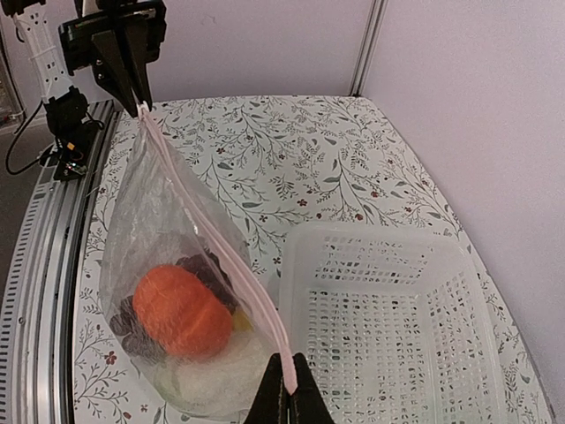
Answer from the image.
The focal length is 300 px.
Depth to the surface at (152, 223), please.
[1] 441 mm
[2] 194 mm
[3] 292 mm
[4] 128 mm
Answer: [2]
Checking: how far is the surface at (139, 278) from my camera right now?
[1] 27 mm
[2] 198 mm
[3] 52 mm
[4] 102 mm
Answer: [2]
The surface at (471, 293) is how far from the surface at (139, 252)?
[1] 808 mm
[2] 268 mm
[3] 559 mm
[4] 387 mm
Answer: [4]
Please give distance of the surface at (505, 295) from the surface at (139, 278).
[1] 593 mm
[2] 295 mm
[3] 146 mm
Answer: [1]
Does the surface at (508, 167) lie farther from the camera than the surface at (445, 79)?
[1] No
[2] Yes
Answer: [1]
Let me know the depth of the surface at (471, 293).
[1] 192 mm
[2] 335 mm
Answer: [2]
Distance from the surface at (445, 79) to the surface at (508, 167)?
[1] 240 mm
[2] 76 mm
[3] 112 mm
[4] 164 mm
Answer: [1]
